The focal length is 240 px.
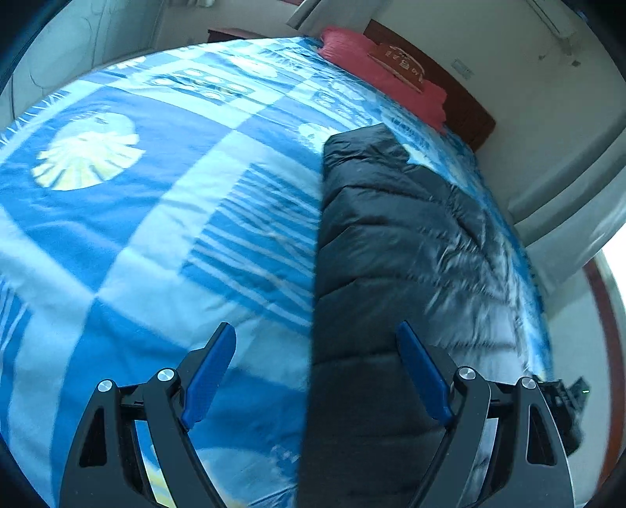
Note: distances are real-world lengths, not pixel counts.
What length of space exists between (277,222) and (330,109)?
1.186 ft

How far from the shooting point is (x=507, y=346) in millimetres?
122

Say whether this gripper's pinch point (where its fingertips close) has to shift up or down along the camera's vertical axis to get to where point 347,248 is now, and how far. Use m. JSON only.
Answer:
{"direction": "up", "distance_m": 0.043}

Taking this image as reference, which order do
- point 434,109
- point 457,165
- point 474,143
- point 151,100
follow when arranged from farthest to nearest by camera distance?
1. point 474,143
2. point 434,109
3. point 457,165
4. point 151,100

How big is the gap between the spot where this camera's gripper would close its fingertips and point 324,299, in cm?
2.4

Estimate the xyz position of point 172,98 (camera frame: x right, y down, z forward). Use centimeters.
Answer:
(-18.4, -21.0, 21.5)

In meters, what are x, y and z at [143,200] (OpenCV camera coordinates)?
(-0.130, -0.046, 0.143)

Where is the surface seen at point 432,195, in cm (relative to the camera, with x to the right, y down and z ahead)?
(10.2, -5.6, 18.4)

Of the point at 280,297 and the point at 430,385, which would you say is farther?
the point at 280,297

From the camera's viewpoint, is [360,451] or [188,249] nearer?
[360,451]

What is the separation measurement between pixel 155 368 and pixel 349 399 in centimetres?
10.9

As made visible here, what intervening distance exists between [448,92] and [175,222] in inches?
69.57

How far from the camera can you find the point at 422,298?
12.4cm

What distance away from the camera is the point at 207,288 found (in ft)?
0.48

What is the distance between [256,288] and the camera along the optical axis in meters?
0.16

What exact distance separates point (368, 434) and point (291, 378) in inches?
2.72

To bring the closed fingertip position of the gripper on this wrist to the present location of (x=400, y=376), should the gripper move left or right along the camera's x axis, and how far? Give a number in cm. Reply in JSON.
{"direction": "right", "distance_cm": 4.2}

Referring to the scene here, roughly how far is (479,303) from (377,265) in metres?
0.08

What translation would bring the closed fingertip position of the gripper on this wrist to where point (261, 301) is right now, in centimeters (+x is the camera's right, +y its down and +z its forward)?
(-3.6, -0.7, 3.0)

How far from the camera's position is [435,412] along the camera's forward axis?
63 millimetres

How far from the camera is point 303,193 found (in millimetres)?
235

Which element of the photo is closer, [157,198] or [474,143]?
[157,198]

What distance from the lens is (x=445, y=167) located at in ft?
2.11

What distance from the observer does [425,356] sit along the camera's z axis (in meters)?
0.08

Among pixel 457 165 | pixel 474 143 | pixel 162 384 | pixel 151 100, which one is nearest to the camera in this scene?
pixel 162 384

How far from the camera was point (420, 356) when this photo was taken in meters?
0.09

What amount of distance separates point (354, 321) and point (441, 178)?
0.585ft
